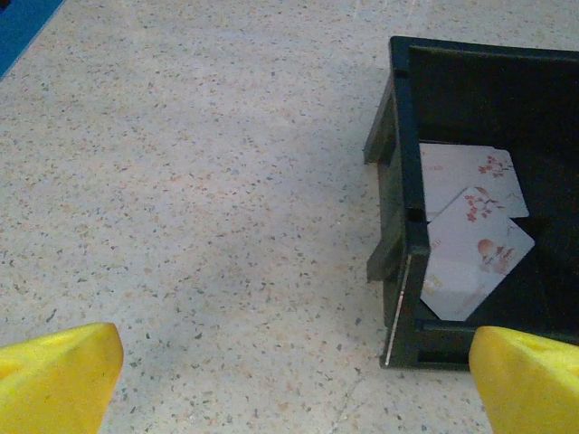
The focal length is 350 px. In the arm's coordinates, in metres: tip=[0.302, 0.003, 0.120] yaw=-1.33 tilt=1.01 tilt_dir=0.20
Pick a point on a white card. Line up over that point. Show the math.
White card: pixel (477, 244)
Going straight down, the gripper lands at: (282, 384)
Offset right in the picture ~ 0.122 m
Offset up in the picture ~ 0.081 m
Picture right, in the arm's axes = (cos(yaw), sin(yaw)) = (cos(-1.33), sin(-1.33)) = (0.238, -0.971)
Picture up, in the arm's axes = (-sin(yaw), cos(yaw)) = (0.971, 0.238)
Move = offset right * picture right + offset up * picture up = 0.122 * (0.238, -0.971) + 0.081 * (0.971, 0.238) = (0.108, -0.099) m
Goal = tip + move = (0.302, 0.003) + (0.108, -0.099) = (0.410, -0.096) m
Length of the move = sqrt(0.108**2 + (-0.099)**2) = 0.147 m
Already lined up (within 0.02 m)? 0.147 >= 0.02, so no
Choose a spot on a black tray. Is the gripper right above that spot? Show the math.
Black tray: pixel (507, 99)
Going straight down, the gripper lands at: (282, 384)
Offset right in the picture ~ 0.144 m
Offset up in the picture ~ 0.166 m
Picture right, in the arm's axes = (cos(yaw), sin(yaw)) = (cos(-1.33), sin(-1.33)) = (0.238, -0.971)
Picture up, in the arm's axes = (-sin(yaw), cos(yaw)) = (0.971, 0.238)
Move = offset right * picture right + offset up * picture up = 0.144 * (0.238, -0.971) + 0.166 * (0.971, 0.238) = (0.195, -0.100) m
Goal = tip + move = (0.302, 0.003) + (0.195, -0.100) = (0.497, -0.097) m
Length of the move = sqrt(0.195**2 + (-0.100)**2) = 0.219 m
Lined up (within 0.02 m)? 0.219 >= 0.02, so no
